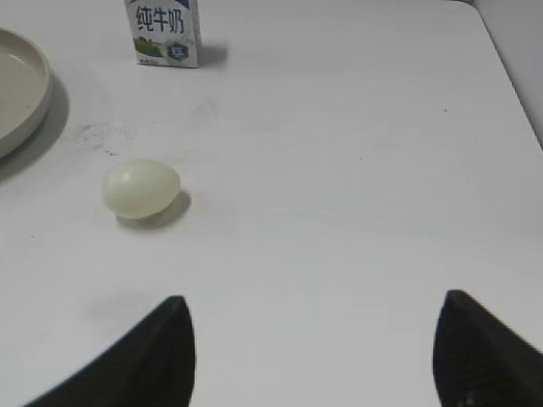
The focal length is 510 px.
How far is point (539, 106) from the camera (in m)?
0.51
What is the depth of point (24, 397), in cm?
33.2
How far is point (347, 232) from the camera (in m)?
0.41
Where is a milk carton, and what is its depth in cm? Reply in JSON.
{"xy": [162, 31], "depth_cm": 50.9}
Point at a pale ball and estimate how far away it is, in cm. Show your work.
Position in the image: (141, 189)
Endpoints: (141, 160), (141, 217)
Size in the image = 217 − 160 = 57 px
Physical size ≈ 4.4 cm
Distance from the camera = focal length × physical size / size in the image = 510 × 4.4 / 57 = 39.4 cm
